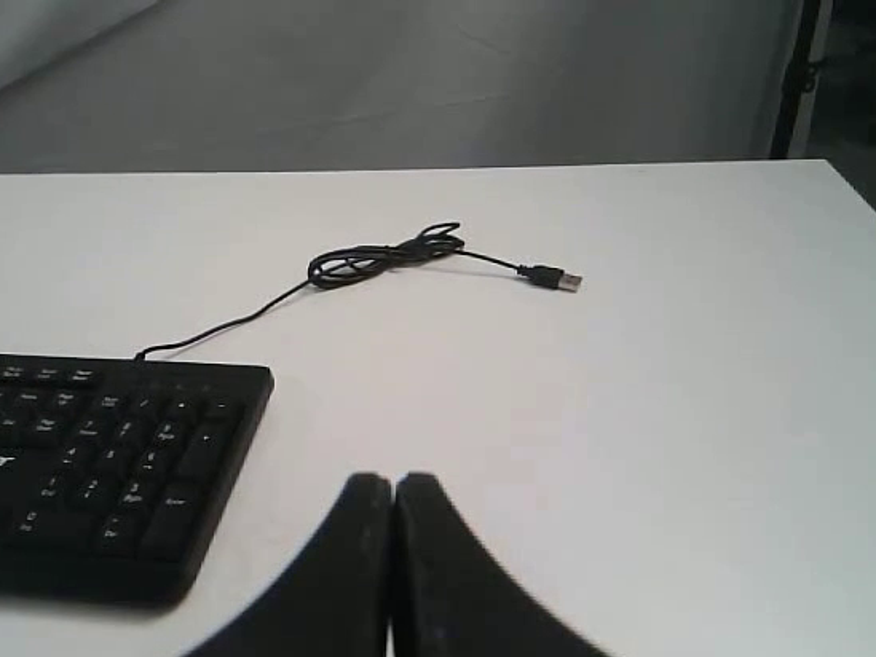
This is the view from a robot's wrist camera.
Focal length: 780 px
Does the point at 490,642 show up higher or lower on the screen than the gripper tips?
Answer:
Lower.
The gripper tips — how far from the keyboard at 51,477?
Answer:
About 0.249 meters.
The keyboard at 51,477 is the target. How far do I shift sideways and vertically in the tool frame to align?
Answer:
0.136 meters left, 0.090 meters down.
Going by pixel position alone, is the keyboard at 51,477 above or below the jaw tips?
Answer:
Above.
